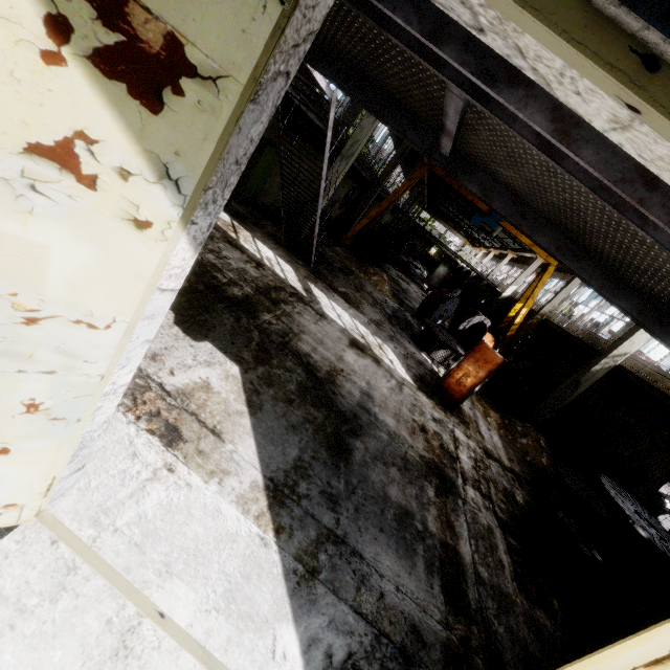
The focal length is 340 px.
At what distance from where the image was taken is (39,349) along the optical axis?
1590 millimetres

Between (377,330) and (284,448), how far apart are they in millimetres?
7452

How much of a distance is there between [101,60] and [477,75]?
146 cm

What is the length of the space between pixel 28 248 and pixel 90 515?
239cm

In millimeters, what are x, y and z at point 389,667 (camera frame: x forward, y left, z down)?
(3209, -526, 3184)

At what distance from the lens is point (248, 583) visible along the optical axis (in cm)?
301

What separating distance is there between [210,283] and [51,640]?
562 centimetres

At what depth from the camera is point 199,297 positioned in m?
6.14

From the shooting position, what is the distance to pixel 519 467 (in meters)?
9.72

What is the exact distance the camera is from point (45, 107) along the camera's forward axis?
1.07 m

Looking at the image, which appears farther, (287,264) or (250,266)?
(287,264)

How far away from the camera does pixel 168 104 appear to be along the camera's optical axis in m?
1.21

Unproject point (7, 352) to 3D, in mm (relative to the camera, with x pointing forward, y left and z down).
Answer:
(1527, 1492, 79)

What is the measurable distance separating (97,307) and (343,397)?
5351 millimetres

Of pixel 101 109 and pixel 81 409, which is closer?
pixel 101 109

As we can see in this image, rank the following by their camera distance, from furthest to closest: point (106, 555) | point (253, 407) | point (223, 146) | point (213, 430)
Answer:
point (253, 407) → point (213, 430) → point (106, 555) → point (223, 146)

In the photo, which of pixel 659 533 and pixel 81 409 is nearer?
pixel 81 409

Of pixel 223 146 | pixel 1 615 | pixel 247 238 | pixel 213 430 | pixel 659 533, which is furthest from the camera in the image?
pixel 247 238

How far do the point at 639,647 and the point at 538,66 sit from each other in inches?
98.5

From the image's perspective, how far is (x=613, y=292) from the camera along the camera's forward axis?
3289mm

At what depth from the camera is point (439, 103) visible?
256cm

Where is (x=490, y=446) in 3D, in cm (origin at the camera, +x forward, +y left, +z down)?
(955, -443, 318)

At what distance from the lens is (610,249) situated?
272 centimetres
